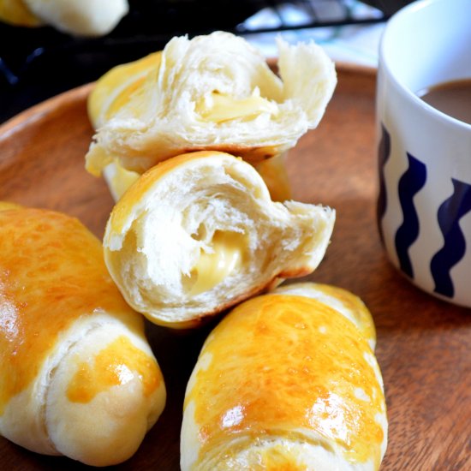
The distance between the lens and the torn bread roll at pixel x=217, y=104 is 34.9 cm.
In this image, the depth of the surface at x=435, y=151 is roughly 34.3 cm.
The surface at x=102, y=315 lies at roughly 32.9 cm from the camera.
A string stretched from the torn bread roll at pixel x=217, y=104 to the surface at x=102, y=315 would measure 7.8 cm.
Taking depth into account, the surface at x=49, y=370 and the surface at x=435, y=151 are 13.9 cm apart.
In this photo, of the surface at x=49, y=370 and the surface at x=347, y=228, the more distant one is the surface at x=347, y=228.
